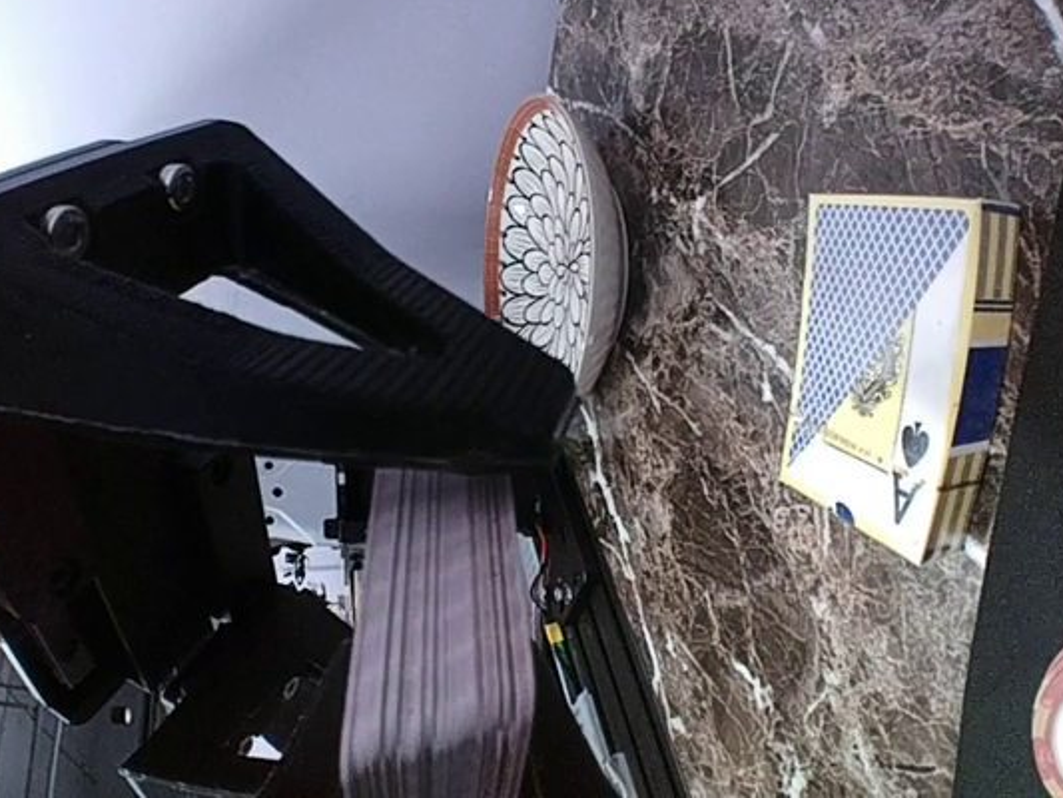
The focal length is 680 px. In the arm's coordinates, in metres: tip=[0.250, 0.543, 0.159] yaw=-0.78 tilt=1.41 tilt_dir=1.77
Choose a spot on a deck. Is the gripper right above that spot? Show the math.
Deck: pixel (443, 639)
Where the gripper would land: (1009, 545)
Gap right in the picture ≈ 0.028 m (as if seen from straight overhead; perspective puts the point's pixel left of the landing spot)
Gap up in the picture ≈ 0.013 m (as if seen from straight overhead; perspective puts the point's pixel below the landing spot)
Picture right, in the arm's axes = (cos(yaw), sin(yaw)) = (cos(-0.78), sin(-0.78)) = (0.711, -0.703)
Picture up, in the arm's axes = (-sin(yaw), cos(yaw)) = (0.703, 0.711)
Move = gap right × picture right + gap up × picture up = 0.028 × (0.711, -0.703) + 0.013 × (0.703, 0.711) = (0.029, -0.010) m
Goal = tip + move = (0.250, 0.543) + (0.029, -0.010) = (0.279, 0.533) m
Distance to move = √(0.029² + (-0.010)²) = 0.031 m
Lined up (within 0.02 m)? 0.031 ≥ 0.02, so no
